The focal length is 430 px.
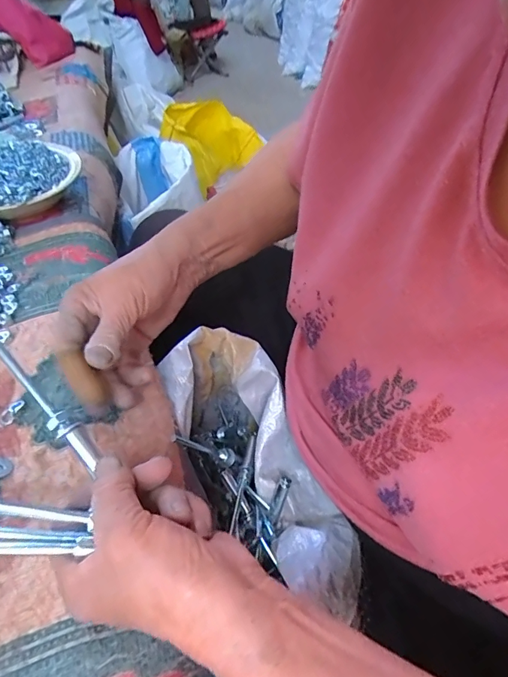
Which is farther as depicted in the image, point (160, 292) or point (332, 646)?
point (160, 292)

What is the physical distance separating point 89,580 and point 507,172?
0.261 metres

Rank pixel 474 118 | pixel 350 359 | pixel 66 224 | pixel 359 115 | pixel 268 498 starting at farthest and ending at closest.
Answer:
pixel 66 224
pixel 268 498
pixel 350 359
pixel 359 115
pixel 474 118

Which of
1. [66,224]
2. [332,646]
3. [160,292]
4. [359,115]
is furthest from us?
[66,224]

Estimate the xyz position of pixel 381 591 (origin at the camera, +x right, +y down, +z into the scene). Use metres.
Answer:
(0.116, 0.231, 0.393)

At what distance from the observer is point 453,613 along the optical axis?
1.237 ft

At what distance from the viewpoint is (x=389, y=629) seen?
0.376 m

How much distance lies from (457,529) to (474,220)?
144mm

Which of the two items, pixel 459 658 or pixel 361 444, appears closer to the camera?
pixel 361 444

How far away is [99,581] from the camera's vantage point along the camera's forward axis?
21.0cm

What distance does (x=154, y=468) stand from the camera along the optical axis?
252 mm

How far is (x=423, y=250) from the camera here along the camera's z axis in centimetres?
20.6

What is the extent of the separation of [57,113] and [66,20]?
1.803m

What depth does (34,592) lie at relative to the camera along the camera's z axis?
24.5 cm

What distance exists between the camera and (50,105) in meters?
0.873

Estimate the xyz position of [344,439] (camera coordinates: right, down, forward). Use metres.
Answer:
(0.065, 0.072, 0.307)

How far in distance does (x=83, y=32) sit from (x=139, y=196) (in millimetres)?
1849

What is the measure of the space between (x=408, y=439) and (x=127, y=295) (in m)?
0.209

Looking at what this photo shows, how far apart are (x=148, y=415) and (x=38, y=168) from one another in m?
0.389

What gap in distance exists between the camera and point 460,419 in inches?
7.89

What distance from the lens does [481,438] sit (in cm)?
19.1

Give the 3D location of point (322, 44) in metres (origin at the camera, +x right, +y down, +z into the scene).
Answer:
(0.386, -1.653, 2.422)

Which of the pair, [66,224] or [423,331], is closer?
[423,331]
